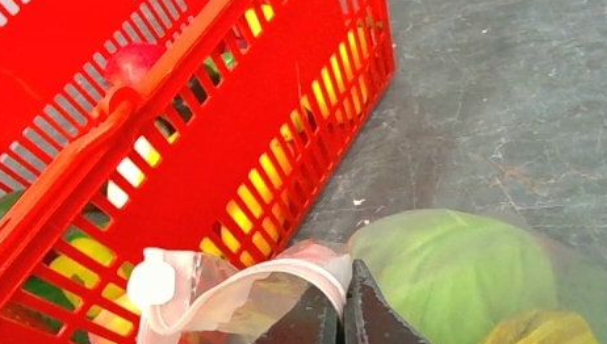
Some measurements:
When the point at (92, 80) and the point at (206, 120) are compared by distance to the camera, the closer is the point at (206, 120).
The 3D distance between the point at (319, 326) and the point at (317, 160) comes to 40.6 centimetres.
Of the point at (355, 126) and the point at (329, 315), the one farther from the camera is the point at (355, 126).
